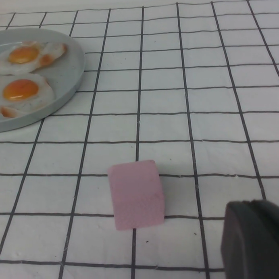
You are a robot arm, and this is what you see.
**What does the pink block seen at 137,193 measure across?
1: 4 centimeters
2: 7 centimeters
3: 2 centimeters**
1

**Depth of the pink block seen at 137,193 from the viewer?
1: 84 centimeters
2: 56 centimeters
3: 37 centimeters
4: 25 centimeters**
4

